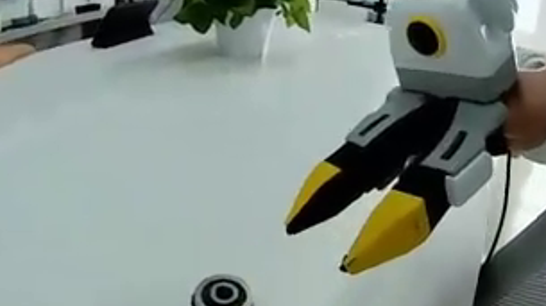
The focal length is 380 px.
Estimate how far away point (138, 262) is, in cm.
30.4
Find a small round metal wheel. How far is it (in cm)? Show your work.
Pixel: (222, 303)
Edge pixels: (192, 305), (253, 305)
Apparent size = 253 - 192 = 61 px
Physical size: about 4.2 cm
Distance = focal length * physical size / apparent size = 380 * 4.2 / 61 = 26.2 cm
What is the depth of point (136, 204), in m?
0.371
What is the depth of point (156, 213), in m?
0.360
